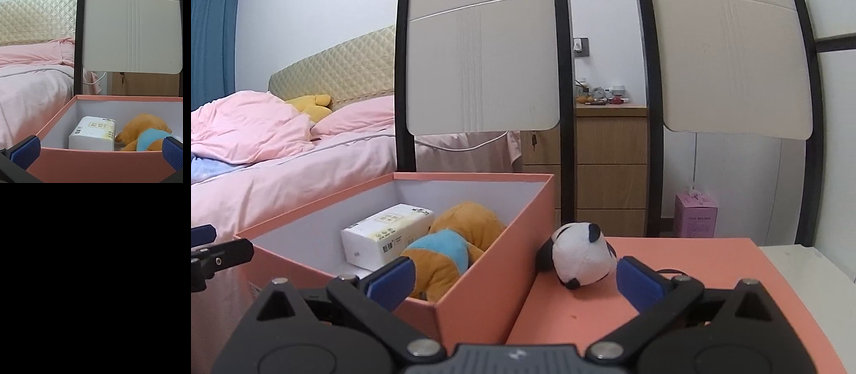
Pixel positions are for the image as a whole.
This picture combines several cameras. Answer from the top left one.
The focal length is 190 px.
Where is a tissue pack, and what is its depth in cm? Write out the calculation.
Location: (93, 134)
Endpoints: (71, 132), (114, 134)
Apparent size = √((114 − 71)² + (134 − 132)²) = 43 px
Physical size ≈ 8.5 cm
Distance = focal length × physical size / apparent size = 190 × 8.5 / 43 = 37.6 cm
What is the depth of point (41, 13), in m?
1.210
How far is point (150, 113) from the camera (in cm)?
49.6
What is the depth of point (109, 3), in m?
0.517
